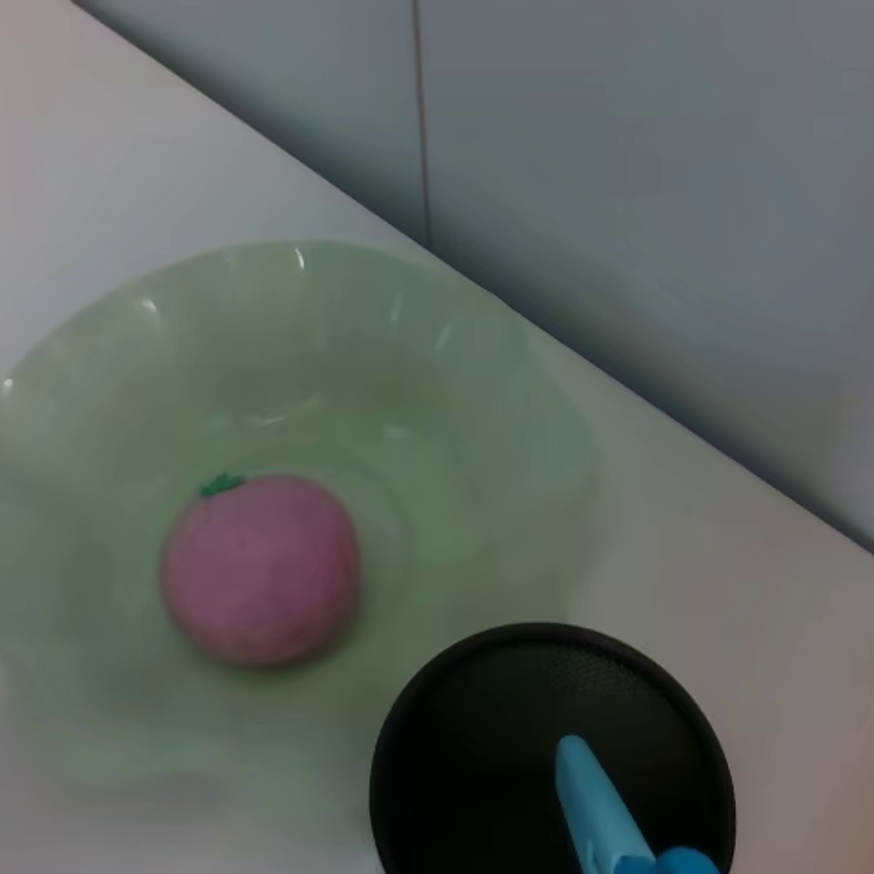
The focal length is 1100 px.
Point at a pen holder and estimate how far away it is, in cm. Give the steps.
Position in the image: (496, 765)
Endpoints: (376, 748), (720, 748)
Size in pixels = 720 - 376 = 344 px
Actual size ~ 7.9 cm
Distance from the camera = focal length * actual size / size in pixels = 1100 * 7.9 / 344 = 25.3 cm
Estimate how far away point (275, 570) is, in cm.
34.3
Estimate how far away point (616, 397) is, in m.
0.439
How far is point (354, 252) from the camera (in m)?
0.422
